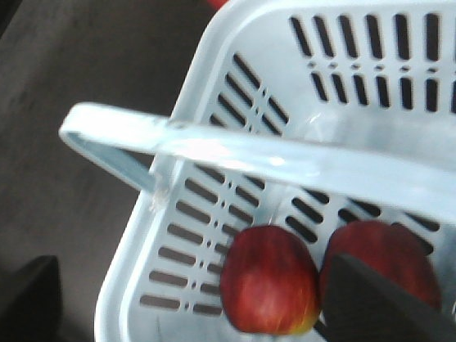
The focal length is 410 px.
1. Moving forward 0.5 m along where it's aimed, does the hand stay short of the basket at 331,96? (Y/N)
N
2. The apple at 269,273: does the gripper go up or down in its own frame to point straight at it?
Down
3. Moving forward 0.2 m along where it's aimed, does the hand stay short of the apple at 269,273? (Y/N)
N
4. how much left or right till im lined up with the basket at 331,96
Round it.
0.12 m to the right
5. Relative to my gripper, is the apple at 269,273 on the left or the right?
Right
